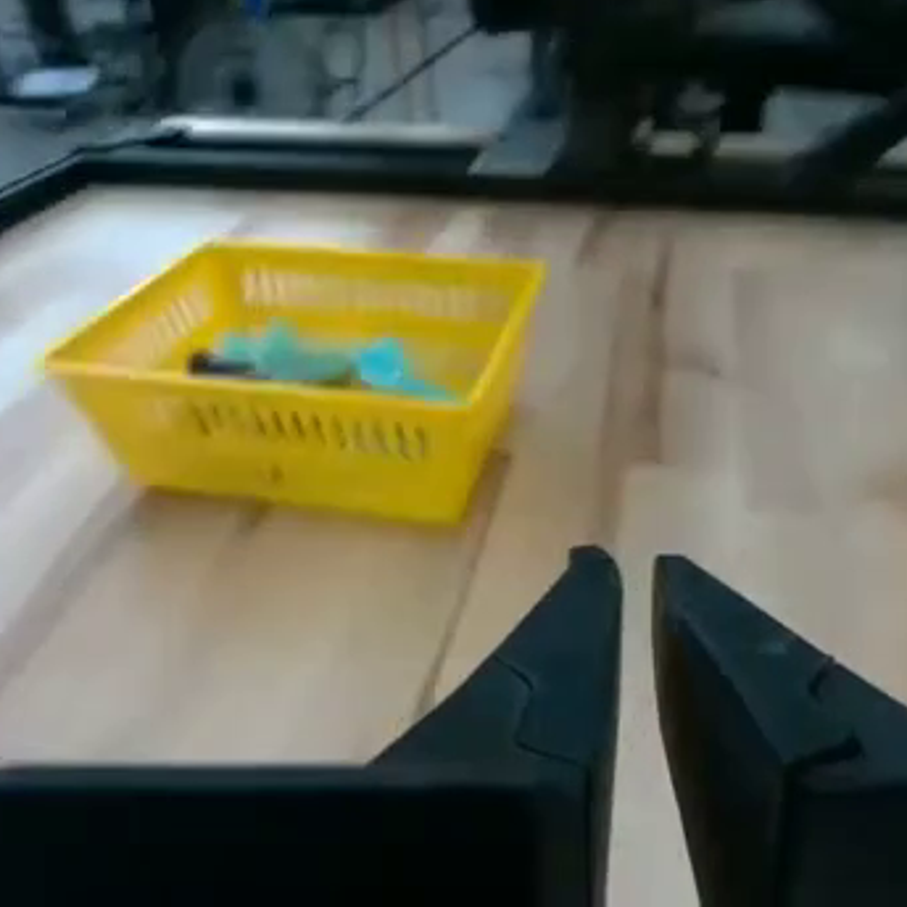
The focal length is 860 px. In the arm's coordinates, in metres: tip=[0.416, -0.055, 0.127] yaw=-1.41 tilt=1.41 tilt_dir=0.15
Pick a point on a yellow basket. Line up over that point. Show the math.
Yellow basket: at (354, 449)
Spot straight below the gripper: below the image
Gap right in the image ≈ -0.074 m
Gap up in the image ≈ 0.160 m
Image right, in the arm's axes = (cos(yaw), sin(yaw)) = (cos(-1.41), sin(-1.41)) = (0.160, -0.987)
Image up, in the arm's axes = (-sin(yaw), cos(yaw)) = (0.987, 0.160)
Move = gap right × image right + gap up × image up = -0.074 × (0.160, -0.987) + 0.160 × (0.987, 0.160) = (0.146, 0.099) m
Goal = tip + move = (0.416, -0.055) + (0.146, 0.099) = (0.562, 0.044) m
Distance to move = √(0.146² + 0.099²) = 0.176 m
Lined up before the move (within 0.02 m)? 0.176 ≥ 0.02, so no
